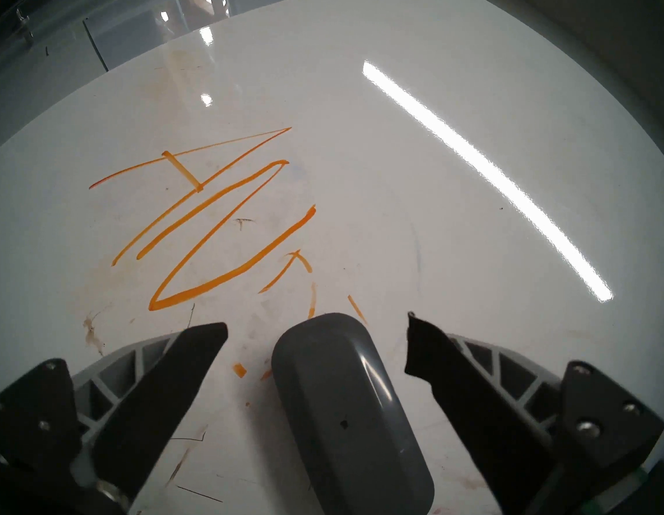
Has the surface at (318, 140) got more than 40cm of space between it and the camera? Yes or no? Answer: no
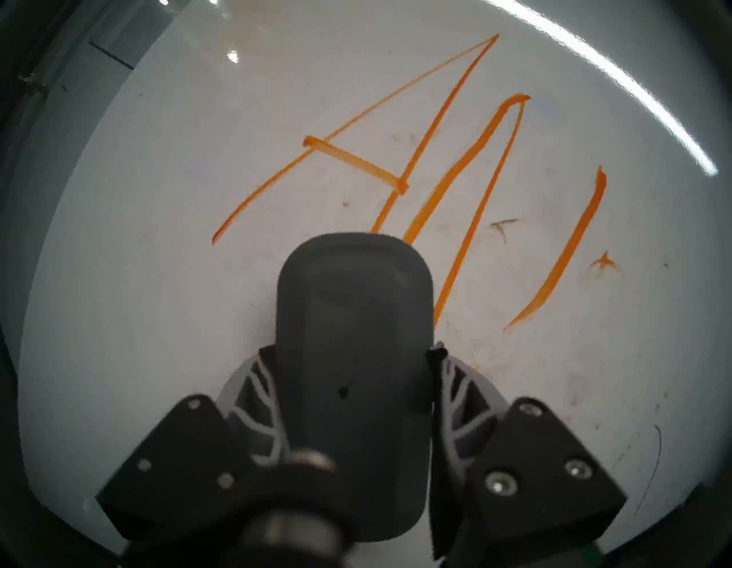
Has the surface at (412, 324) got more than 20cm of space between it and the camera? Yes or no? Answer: no
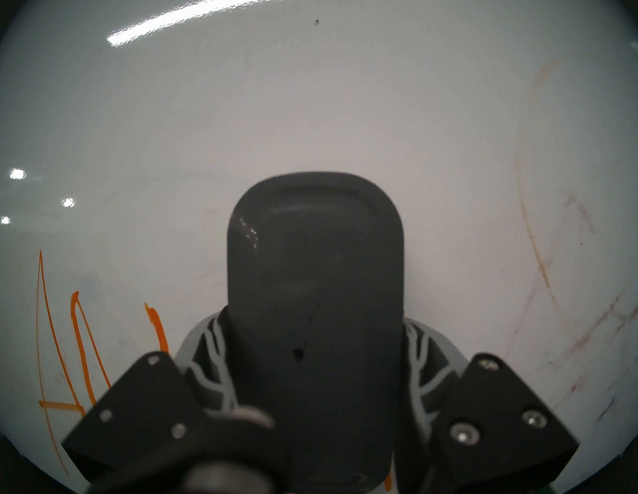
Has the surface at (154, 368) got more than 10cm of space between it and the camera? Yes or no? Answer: no
